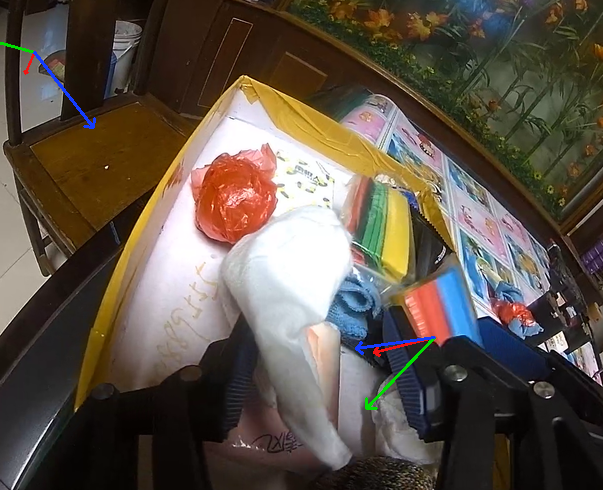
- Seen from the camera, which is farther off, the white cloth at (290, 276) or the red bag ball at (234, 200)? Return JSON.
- {"value": "red bag ball"}
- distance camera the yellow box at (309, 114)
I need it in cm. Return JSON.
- {"value_cm": 27}
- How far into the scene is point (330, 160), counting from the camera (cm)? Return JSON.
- {"value_cm": 29}
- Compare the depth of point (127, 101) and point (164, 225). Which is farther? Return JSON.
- {"value": "point (127, 101)"}
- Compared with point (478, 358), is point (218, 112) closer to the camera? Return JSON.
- {"value": false}
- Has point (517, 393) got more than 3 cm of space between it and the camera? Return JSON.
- {"value": true}
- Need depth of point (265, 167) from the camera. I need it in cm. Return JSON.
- {"value_cm": 18}
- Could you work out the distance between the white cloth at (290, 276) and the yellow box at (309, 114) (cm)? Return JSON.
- {"value_cm": 20}
